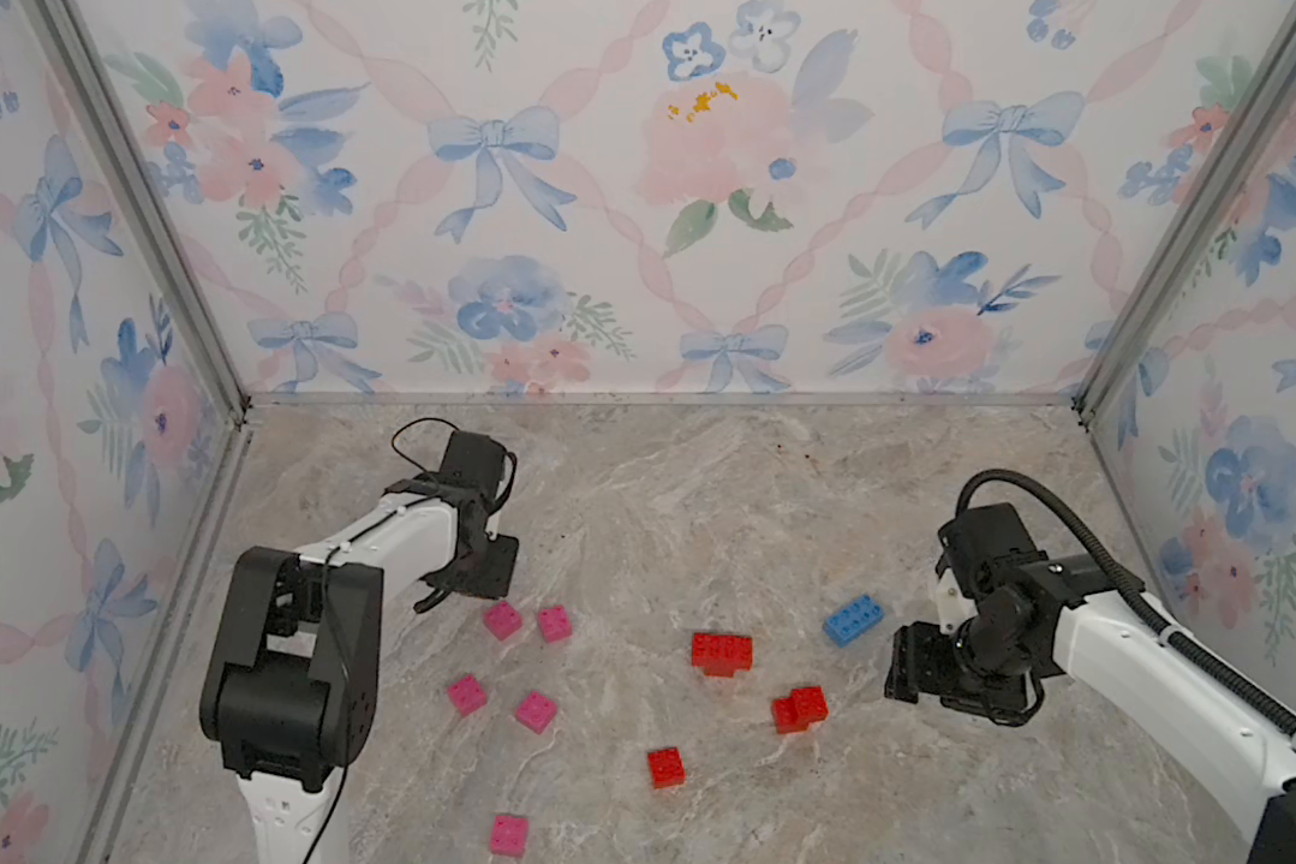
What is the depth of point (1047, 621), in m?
0.61
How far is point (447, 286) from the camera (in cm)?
112.7
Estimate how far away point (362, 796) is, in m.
0.89
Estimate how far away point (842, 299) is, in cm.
114.7
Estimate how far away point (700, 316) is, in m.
1.17
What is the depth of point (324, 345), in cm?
119.9
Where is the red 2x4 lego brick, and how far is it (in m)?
(714, 654), 0.951 m
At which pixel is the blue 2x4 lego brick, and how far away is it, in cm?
(853, 620), 99.3 cm
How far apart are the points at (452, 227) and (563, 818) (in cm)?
67.5
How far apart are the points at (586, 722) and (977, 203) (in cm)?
73.8
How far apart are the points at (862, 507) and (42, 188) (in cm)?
95.1
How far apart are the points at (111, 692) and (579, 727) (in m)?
0.52
